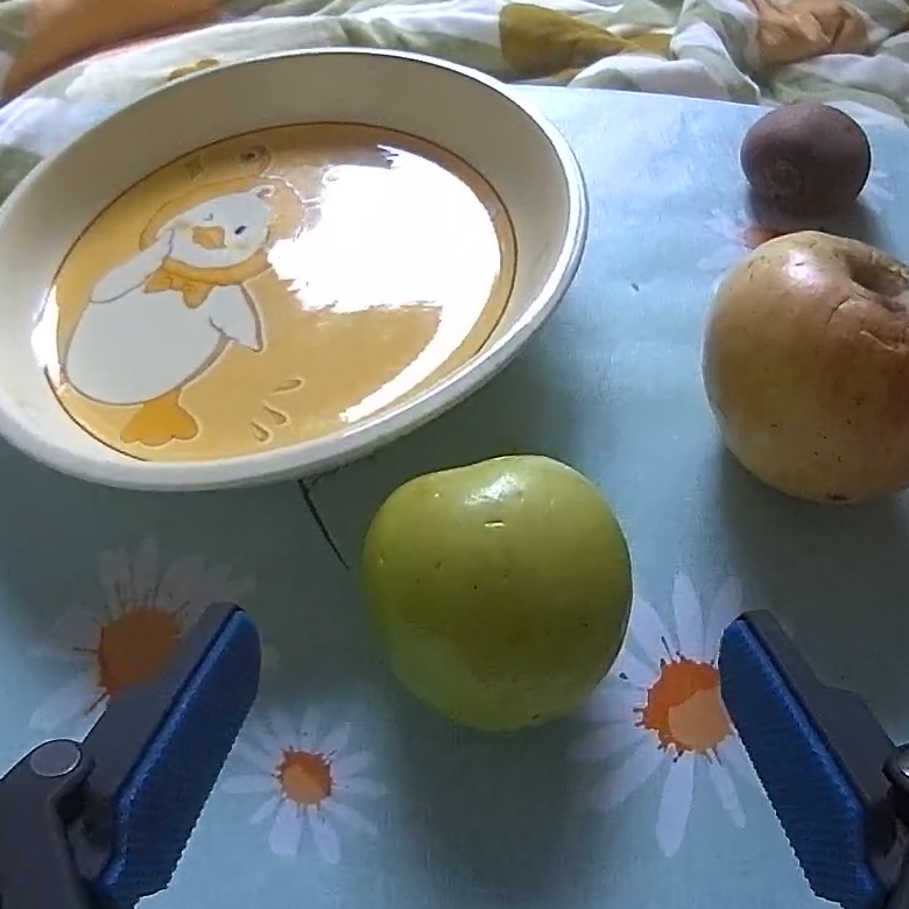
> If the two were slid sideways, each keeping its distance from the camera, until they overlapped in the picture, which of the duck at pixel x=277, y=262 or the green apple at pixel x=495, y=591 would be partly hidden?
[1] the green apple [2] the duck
2
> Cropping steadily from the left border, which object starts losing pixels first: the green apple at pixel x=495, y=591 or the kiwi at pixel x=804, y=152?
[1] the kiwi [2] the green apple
2
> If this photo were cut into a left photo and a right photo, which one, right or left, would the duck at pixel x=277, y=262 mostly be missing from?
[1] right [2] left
1
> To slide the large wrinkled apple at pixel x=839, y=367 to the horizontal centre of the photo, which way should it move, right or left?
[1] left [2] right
1
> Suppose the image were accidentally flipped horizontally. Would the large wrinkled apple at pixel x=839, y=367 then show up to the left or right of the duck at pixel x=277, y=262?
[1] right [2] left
2
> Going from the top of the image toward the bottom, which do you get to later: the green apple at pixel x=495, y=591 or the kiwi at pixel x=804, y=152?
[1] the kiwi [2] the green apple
2
